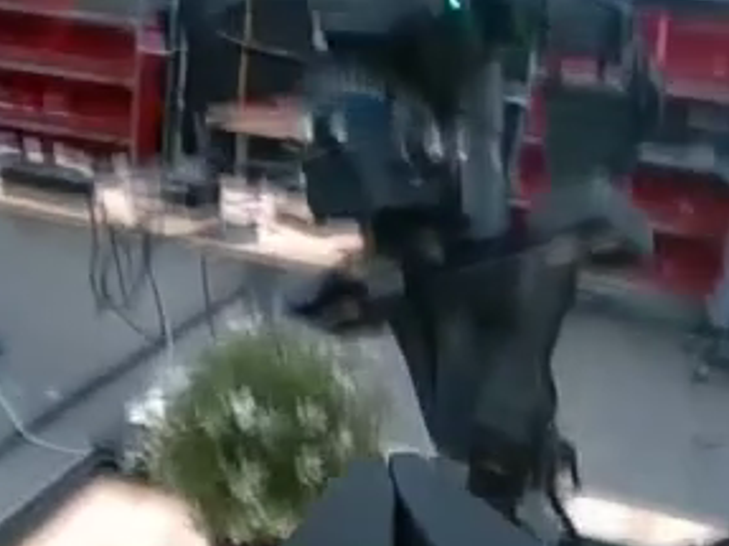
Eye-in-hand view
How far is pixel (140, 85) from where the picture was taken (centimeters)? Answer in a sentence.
I'd estimate 501 centimetres.
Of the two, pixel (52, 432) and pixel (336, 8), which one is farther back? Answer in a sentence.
It would be pixel (52, 432).
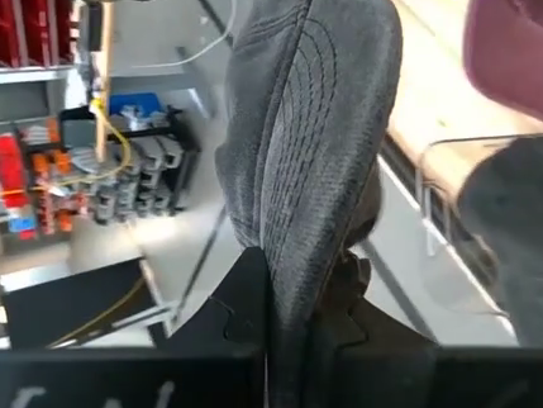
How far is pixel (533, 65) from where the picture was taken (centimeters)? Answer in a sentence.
I'd estimate 41 centimetres.
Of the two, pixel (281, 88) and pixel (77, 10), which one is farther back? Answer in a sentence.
It would be pixel (77, 10).
